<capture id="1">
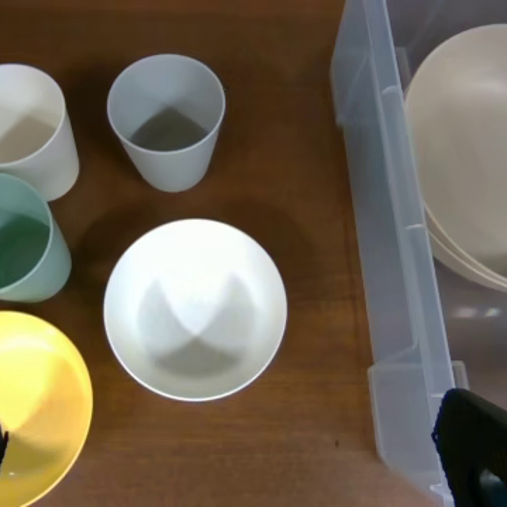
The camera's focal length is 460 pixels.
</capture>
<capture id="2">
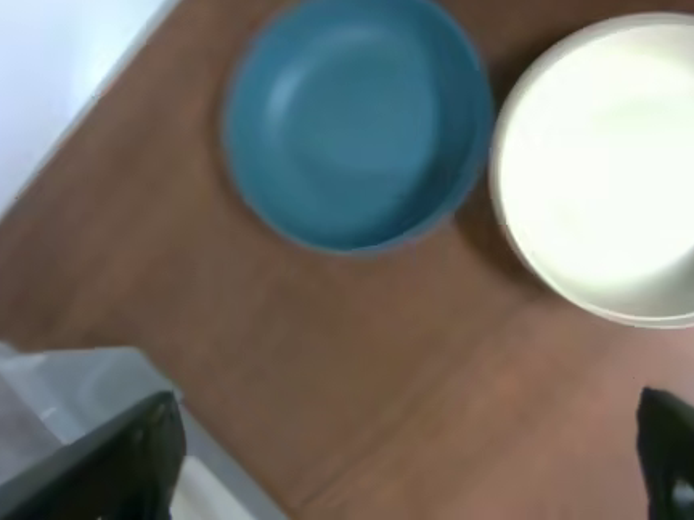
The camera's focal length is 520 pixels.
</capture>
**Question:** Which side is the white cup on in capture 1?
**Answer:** left

